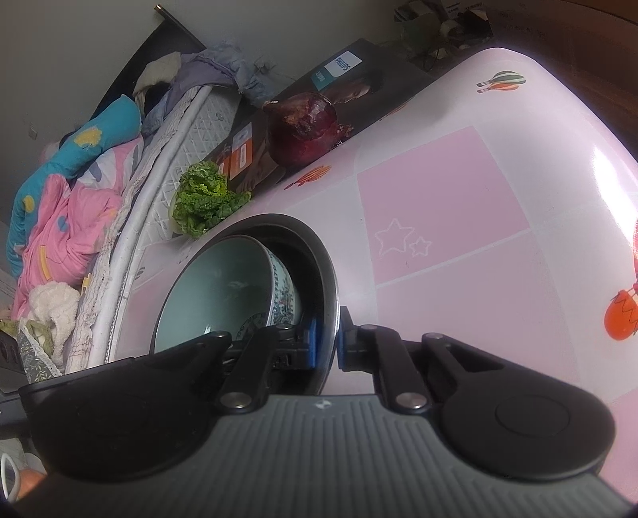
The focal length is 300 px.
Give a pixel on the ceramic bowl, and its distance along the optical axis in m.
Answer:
[214,295], 0.189 m

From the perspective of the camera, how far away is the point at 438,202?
181 mm

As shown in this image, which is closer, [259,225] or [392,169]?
[259,225]

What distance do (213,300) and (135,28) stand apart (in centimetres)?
176.1

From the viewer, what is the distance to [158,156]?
0.77m

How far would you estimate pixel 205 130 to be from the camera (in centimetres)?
103.9

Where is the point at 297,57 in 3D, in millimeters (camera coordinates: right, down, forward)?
(-138, -996, 1369)

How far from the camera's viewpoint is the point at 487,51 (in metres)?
0.25

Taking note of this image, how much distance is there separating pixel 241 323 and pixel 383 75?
1.337 feet

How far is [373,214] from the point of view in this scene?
20.8 centimetres

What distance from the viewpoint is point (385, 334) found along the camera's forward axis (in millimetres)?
94

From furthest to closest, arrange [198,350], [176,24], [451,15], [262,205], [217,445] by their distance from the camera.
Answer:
[176,24] → [451,15] → [262,205] → [198,350] → [217,445]

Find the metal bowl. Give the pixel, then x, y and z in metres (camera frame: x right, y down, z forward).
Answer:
(322,275), at (0.000, 0.015, 0.139)

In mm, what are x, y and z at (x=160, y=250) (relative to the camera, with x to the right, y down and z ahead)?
(-304, 13, 500)

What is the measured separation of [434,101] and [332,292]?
21.5 cm

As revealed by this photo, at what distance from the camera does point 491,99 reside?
0.20 m

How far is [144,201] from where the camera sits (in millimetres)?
669

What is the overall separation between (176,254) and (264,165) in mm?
206

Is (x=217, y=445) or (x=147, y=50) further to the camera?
(x=147, y=50)
